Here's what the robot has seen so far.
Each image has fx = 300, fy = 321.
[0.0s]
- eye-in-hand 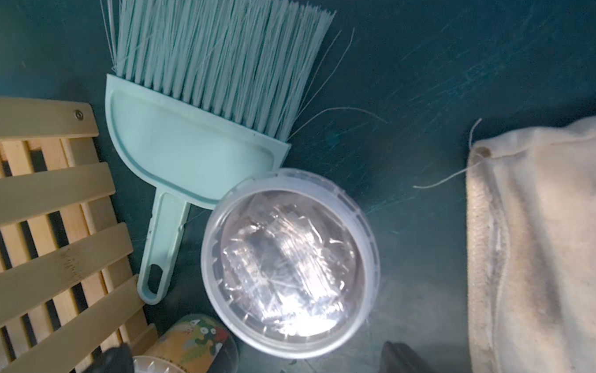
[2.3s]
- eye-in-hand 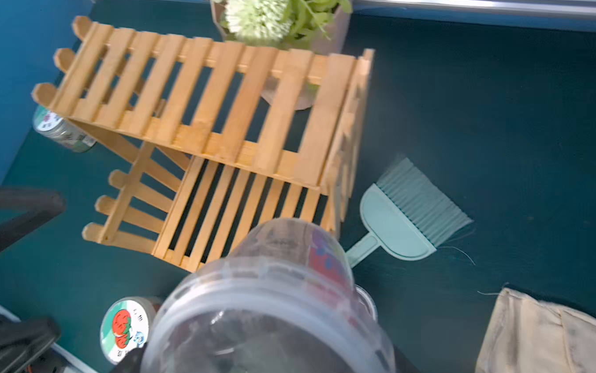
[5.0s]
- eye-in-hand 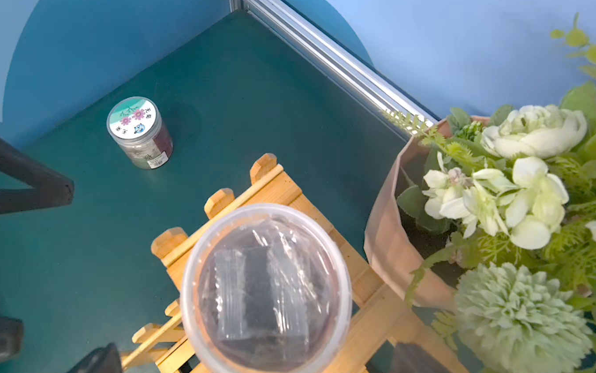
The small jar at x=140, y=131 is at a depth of 43.6 cm.
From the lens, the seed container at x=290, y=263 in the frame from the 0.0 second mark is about 11.4 cm away.
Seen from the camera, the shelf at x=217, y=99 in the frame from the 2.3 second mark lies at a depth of 24.4 cm.
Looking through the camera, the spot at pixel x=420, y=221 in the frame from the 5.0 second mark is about 30.7 cm away.
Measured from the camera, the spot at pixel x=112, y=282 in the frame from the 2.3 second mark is 48.9 cm away.
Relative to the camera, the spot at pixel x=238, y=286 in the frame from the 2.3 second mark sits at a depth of 7.0 cm.
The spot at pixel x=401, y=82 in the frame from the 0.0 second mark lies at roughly 16.0 cm from the camera.
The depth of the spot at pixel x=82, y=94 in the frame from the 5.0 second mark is 53.7 cm.
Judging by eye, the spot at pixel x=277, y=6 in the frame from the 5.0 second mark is 58.1 cm from the camera.
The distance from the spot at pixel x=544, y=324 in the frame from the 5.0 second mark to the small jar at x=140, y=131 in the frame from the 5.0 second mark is 48.3 cm.
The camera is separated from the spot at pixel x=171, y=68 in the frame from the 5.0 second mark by 60.8 cm.
